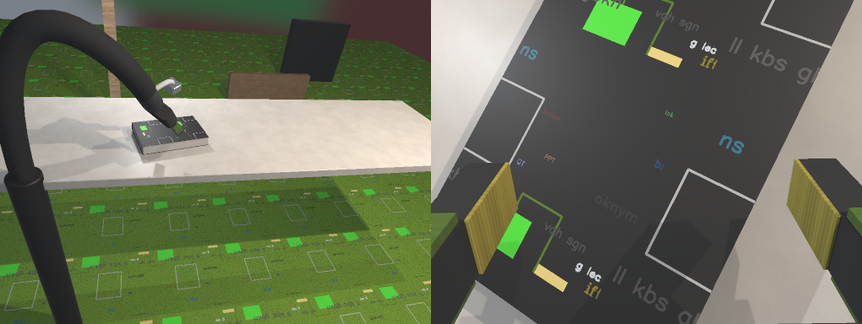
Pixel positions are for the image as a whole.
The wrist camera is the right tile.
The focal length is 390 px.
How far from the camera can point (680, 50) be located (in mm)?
193

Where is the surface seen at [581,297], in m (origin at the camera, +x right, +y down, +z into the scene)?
(-0.031, 0.064, 0.186)

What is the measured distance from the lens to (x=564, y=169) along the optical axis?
0.651 ft

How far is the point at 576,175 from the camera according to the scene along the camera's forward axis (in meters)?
0.196

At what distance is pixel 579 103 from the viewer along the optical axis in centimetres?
20.2

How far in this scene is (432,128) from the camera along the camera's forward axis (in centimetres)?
26.2

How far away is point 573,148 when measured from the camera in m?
0.199

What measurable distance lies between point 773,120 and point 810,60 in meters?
0.033

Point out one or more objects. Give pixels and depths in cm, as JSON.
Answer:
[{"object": "book", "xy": [651, 119], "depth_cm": 19.1}]

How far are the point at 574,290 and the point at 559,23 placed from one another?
0.463 ft

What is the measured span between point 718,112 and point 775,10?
0.188 ft

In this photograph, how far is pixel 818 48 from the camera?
6.94 inches

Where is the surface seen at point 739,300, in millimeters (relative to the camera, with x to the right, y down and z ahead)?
(47, 70, 198)

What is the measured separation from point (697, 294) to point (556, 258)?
0.070 metres

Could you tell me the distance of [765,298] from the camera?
0.639 ft
